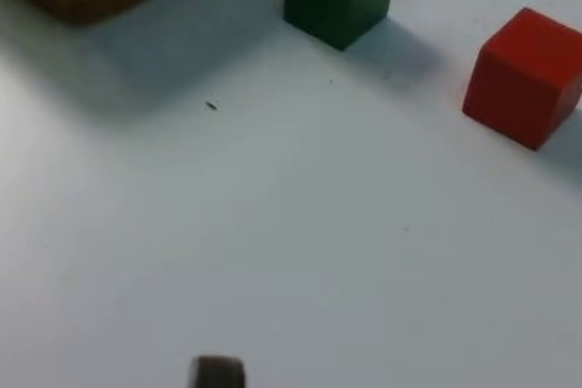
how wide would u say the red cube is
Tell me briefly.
About 65 mm across.

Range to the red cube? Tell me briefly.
498 mm or so.

